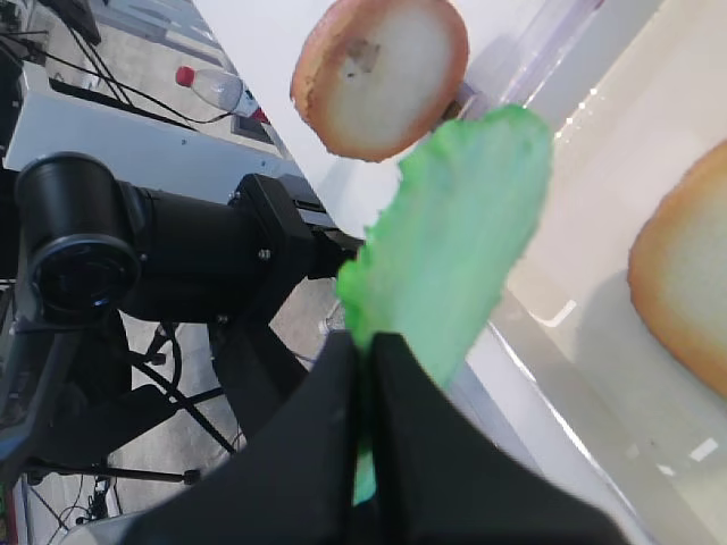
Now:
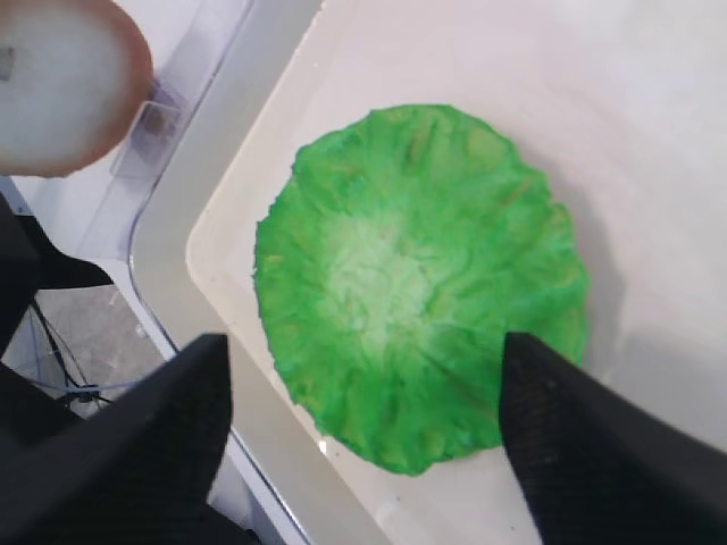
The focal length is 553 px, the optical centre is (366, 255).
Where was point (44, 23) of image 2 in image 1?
[404, 24]
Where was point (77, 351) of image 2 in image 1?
hidden
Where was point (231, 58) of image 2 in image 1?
[566, 55]
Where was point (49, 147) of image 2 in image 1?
[376, 133]
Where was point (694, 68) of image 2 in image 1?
out of view
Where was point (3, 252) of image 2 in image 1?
[286, 227]
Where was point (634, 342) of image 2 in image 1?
out of view
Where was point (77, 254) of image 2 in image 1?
[358, 232]
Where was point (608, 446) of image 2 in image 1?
on the gripper
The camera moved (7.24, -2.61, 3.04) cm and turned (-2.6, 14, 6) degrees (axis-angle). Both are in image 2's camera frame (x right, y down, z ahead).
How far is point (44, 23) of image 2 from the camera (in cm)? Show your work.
In image 1: (404, 24)
Lens distortion: small
Without the rotation = (404, 24) rotated by (2.6, -14, -6) degrees = (240, -6)
Parallax in x = 240 - 44 = 196 px
Pixels from centre = 240 - 366 = -126 px
Depth = (focal length * move right - pixels from centre * move ahead) / parallax = (553 * 7.24 - (-126) * 3.04) / 196 = (4003.72 - (-383.04)) / 196 = 4386.76 / 196 = 22.4 cm
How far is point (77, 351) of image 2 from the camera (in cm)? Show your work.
In image 1: hidden, so can't triangulate
Estimated depth: about 176.1 cm
